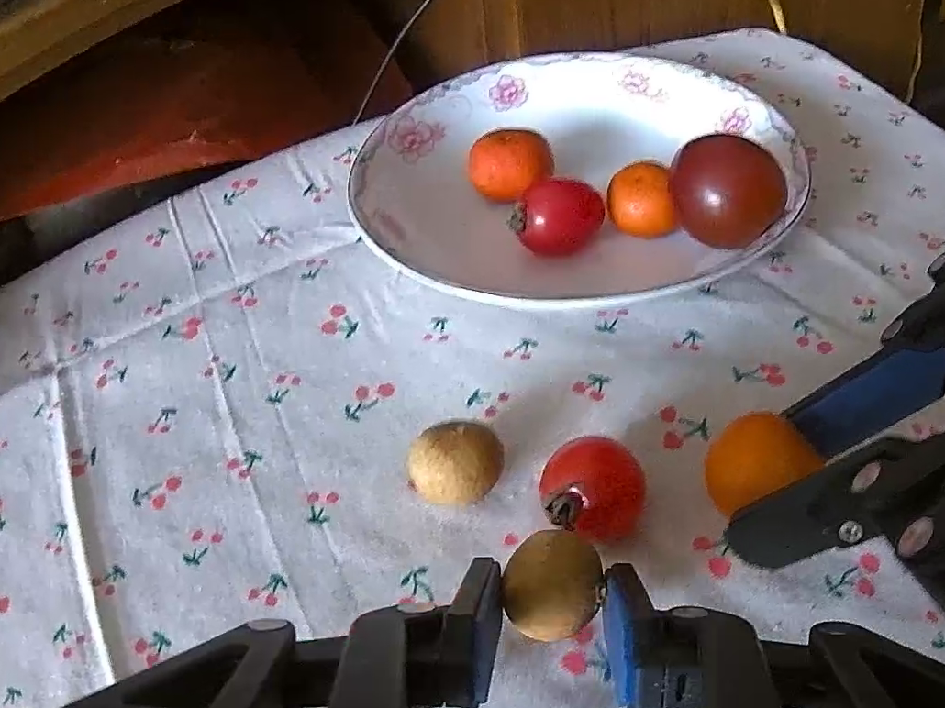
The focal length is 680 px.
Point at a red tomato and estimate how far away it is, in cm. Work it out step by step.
Position in the image: (592, 487)
Edges: (544, 466), (643, 507)
Span in pixels = √((643 - 544)² + (507 - 466)²) = 107 px
Actual span ≈ 2.8 cm
Distance = focal length · actual span / span in pixels = 680 · 2.8 / 107 = 17.8 cm
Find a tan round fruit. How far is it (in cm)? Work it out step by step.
Position in the image: (454, 462)
Edges: (406, 462), (504, 462)
Span in pixels = 504 - 406 = 98 px
Actual span ≈ 2.7 cm
Distance = focal length · actual span / span in pixels = 680 · 2.7 / 98 = 18.7 cm
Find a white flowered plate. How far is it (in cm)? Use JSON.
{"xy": [606, 110], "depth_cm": 30.9}
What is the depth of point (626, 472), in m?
0.18
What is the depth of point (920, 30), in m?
0.51
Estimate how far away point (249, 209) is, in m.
0.29
